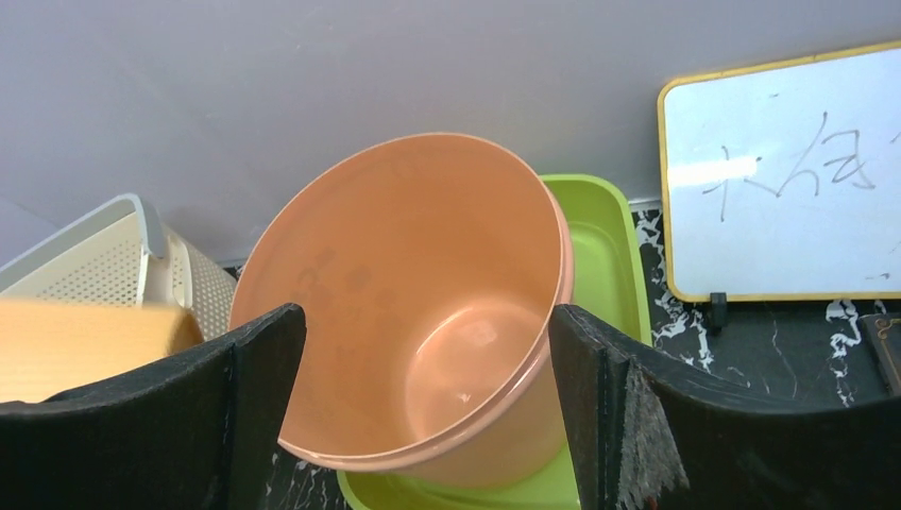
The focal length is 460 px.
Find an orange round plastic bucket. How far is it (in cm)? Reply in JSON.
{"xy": [414, 249], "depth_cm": 44.7}
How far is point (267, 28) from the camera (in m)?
0.429
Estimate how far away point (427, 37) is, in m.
0.421
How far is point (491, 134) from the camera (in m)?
0.504
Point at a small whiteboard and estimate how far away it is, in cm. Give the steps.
Pixel: (780, 132)
Opposite edges: (779, 63), (783, 299)
Size in the image = √((783 − 779)² + (299 − 63)²) = 236 px
Physical size ≈ 20.9 cm
Distance = focal length × physical size ÷ size in the image = 460 × 20.9 ÷ 236 = 40.7 cm
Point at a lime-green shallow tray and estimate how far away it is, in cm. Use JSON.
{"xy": [611, 294], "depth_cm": 49.5}
